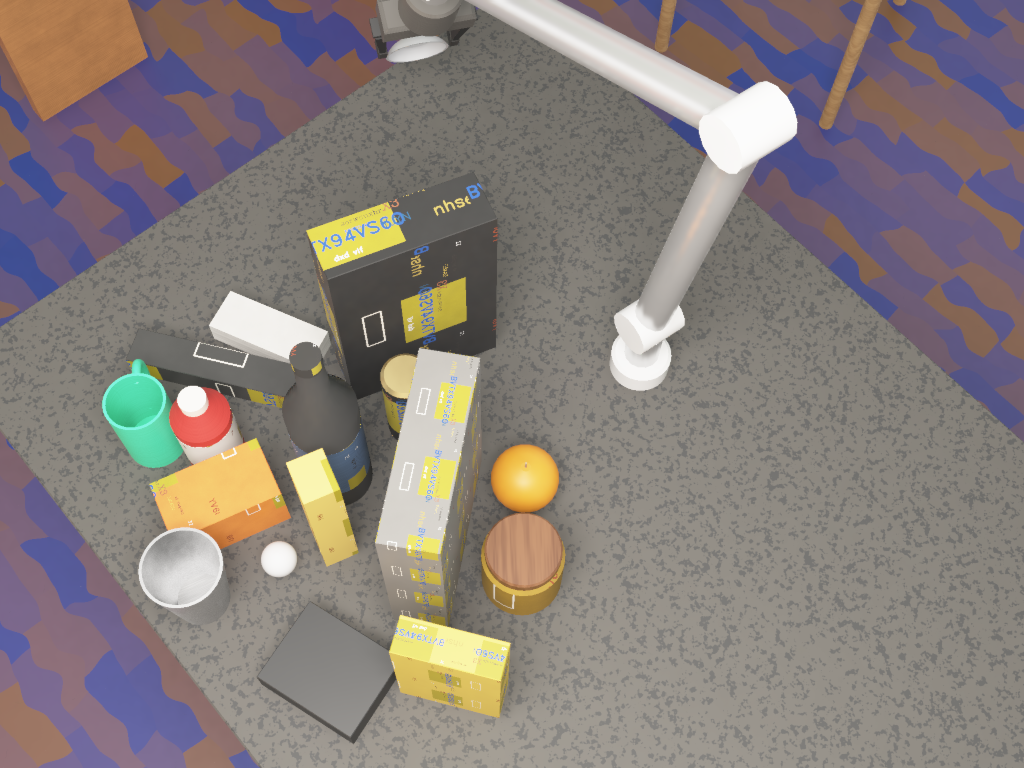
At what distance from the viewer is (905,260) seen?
2.50m

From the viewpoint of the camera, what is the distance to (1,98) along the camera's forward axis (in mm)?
2633

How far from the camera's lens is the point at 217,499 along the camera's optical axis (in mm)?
1370

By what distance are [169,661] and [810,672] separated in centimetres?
118.3

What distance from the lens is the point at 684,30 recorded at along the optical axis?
273.8 centimetres

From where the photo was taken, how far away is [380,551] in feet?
3.87

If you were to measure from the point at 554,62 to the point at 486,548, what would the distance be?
0.72 metres

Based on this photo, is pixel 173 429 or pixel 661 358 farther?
pixel 661 358

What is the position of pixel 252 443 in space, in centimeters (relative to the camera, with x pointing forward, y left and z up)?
(139.8, 28.1, -6.4)

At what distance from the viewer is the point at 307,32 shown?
8.920ft

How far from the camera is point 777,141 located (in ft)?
3.38

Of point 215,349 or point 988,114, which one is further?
point 988,114

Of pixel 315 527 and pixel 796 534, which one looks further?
pixel 796 534

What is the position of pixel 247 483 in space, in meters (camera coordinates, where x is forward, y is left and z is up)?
(1.378, 0.282, -0.106)

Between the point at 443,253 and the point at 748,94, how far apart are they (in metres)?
0.39

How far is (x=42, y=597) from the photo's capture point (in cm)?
218.9

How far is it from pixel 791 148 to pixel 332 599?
5.229 feet
